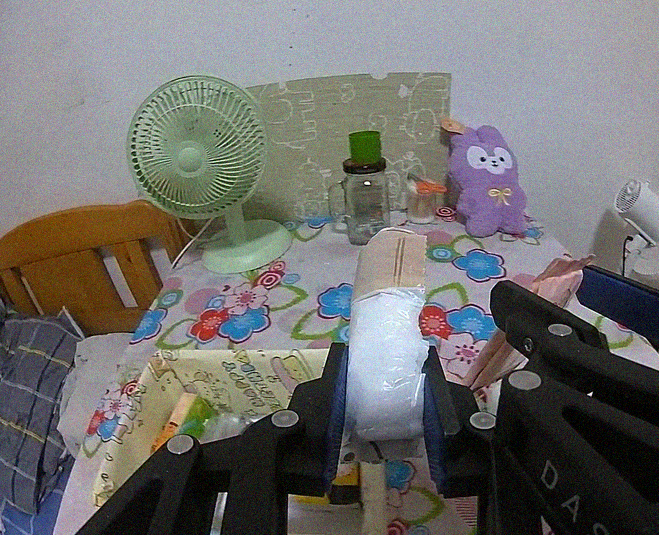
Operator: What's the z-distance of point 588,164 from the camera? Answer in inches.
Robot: 24.7 inches
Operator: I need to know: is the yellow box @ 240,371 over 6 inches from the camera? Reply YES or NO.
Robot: YES
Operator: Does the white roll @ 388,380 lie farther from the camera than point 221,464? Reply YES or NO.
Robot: YES
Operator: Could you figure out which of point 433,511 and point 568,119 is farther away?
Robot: Point 568,119
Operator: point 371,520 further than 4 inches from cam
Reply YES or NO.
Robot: YES
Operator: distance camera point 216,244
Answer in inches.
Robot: 24.6 inches
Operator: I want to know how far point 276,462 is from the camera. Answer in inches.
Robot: 2.6 inches
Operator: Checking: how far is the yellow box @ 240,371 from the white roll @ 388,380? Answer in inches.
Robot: 8.0 inches
